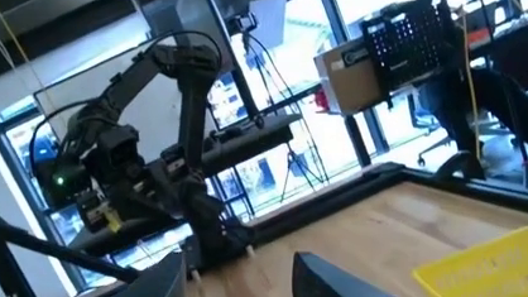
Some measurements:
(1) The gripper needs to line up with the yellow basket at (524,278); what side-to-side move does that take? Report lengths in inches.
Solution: right 10.6
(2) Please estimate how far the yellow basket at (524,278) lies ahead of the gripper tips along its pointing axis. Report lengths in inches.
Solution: 8.5
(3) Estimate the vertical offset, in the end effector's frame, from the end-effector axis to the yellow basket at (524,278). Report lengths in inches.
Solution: down 5.3
